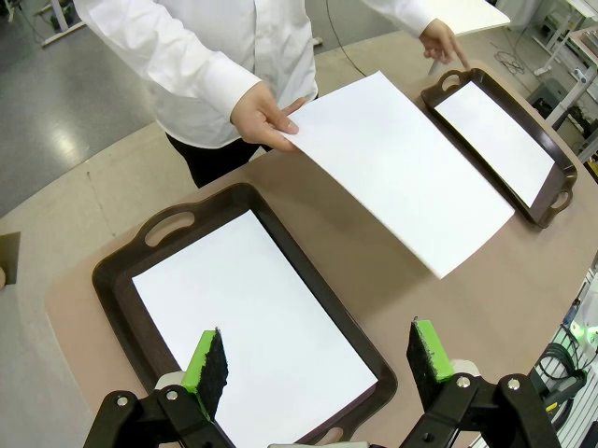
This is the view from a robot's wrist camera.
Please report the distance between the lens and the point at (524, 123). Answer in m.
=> 0.69 meters
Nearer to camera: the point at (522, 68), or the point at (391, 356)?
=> The point at (391, 356)
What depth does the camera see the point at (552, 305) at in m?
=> 0.51 meters
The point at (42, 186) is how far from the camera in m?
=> 1.43 meters
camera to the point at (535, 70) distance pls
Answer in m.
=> 2.25 meters
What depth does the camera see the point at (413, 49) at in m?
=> 2.23 meters
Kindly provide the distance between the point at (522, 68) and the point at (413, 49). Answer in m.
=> 1.05 meters
